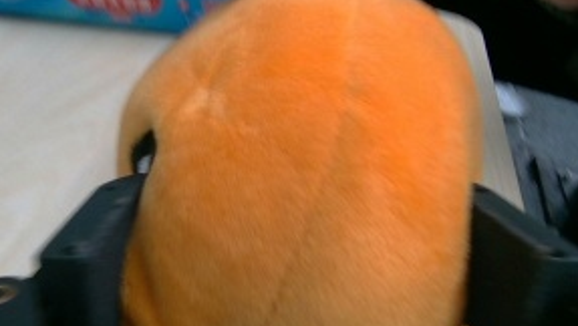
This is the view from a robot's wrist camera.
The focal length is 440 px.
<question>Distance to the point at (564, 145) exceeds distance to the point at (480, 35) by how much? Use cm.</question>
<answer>108.0 centimeters.</answer>
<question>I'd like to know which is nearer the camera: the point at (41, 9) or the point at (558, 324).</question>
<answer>The point at (558, 324).</answer>
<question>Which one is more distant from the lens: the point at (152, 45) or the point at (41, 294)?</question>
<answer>The point at (152, 45).</answer>
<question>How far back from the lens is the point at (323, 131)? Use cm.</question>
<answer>7.4 centimeters.</answer>
